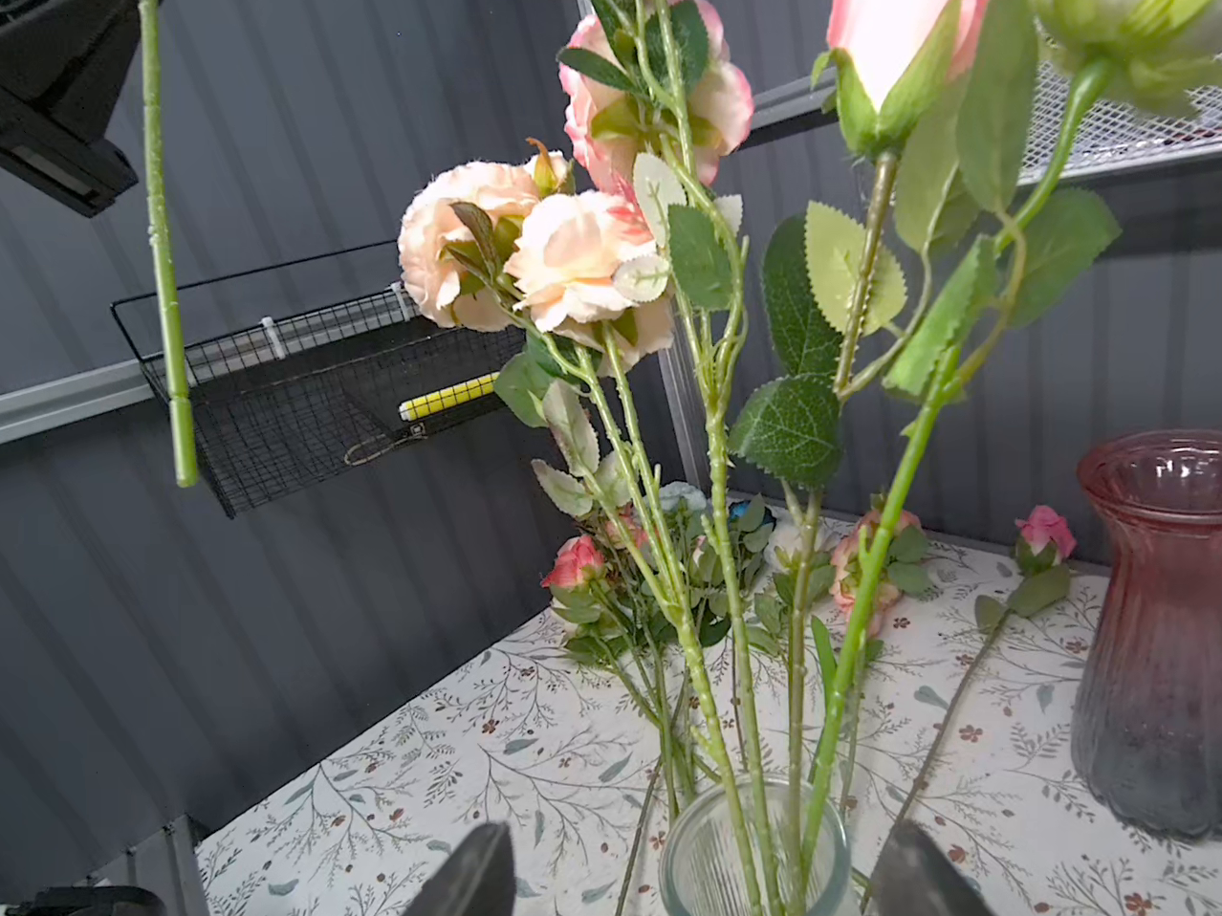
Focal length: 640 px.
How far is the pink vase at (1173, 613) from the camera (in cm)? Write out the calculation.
Actual size ≈ 22.3 cm
Opposite edges: (1143, 826), (1200, 430)
Size in pixels = sqrt((1200 - 1143)^2 + (826 - 430)^2) = 400 px
Distance from the camera = focal length * actual size / size in pixels = 640 * 22.3 / 400 = 35.7 cm
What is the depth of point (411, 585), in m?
0.751
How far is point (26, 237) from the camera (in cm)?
50.6
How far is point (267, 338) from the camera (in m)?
0.603
